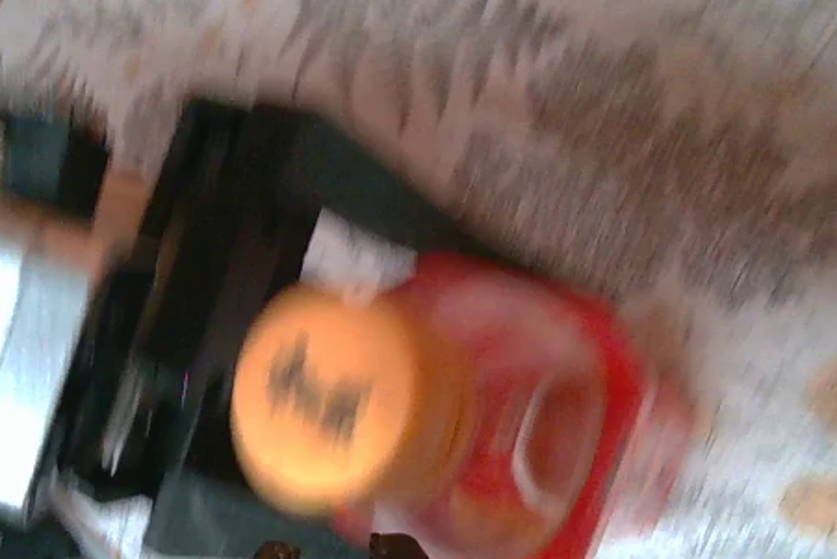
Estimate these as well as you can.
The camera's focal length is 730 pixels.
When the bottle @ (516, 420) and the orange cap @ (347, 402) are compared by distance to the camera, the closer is the orange cap.
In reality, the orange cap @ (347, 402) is 3.1cm wide.
